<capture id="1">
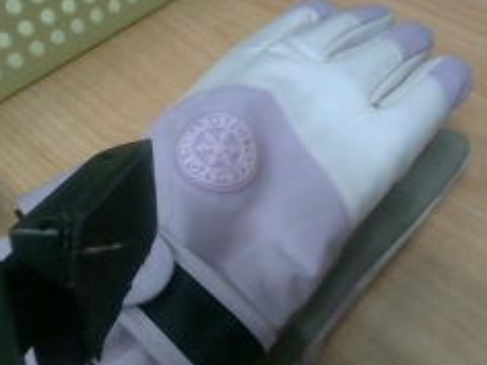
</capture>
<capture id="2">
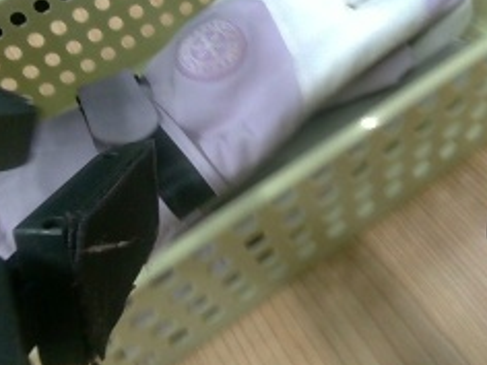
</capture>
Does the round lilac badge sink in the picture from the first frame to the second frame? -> no
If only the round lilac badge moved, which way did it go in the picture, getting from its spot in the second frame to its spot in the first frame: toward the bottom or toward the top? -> toward the bottom
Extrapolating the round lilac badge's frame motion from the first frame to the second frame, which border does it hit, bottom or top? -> top
